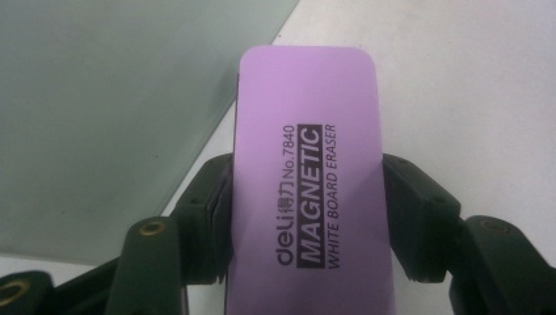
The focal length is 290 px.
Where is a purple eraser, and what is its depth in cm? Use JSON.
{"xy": [311, 265], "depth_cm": 7.6}
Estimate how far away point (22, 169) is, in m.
0.072
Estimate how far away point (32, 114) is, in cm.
6.9
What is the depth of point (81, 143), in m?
0.082
